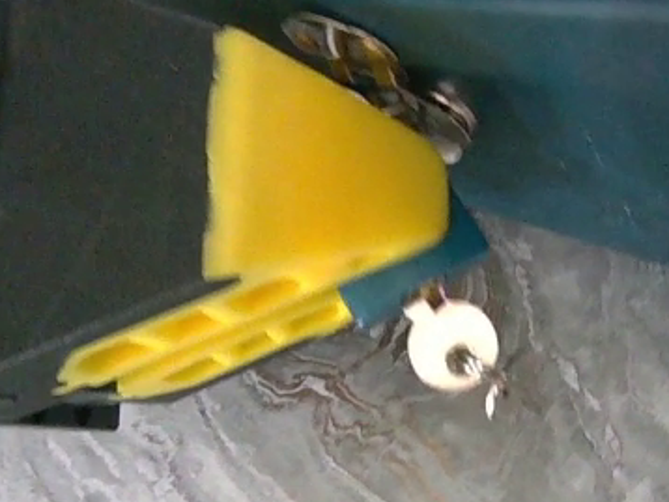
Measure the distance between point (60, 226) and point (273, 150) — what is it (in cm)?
3.0

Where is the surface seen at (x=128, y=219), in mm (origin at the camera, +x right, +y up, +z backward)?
(-27, 4, -99)

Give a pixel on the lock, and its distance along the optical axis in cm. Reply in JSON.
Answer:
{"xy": [372, 66], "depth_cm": 11.5}

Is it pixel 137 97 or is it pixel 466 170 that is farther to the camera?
pixel 466 170

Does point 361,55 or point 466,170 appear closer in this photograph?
point 361,55

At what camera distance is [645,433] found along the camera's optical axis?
0.15 m

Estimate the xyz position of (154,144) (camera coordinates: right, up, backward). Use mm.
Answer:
(-24, 14, -101)

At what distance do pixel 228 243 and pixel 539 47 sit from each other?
4.6 centimetres

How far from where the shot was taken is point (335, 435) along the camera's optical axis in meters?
0.19

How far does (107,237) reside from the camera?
99 mm

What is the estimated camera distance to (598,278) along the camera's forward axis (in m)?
0.17

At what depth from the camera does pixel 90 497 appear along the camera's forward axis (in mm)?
216

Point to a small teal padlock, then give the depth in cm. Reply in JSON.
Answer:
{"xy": [415, 269], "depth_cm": 11.4}

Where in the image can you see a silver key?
(451,342)

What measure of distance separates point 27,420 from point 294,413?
0.08 metres

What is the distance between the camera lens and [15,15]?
0.363ft

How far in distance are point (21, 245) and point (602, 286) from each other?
0.12 m

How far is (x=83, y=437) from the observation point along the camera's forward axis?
22.5 cm

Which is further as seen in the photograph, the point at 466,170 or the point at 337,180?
the point at 466,170

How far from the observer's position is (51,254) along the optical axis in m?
0.10
